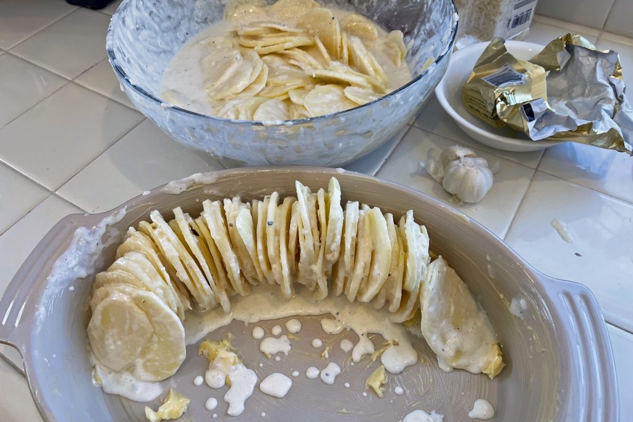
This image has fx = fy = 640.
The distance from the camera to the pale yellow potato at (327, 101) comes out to 51.9 cm.
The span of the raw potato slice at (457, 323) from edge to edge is 4.6 cm.
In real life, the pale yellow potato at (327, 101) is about 4.2 cm long.
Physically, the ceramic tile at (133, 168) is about 14.3 cm in length.
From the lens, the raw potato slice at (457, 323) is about 47.0 cm away.
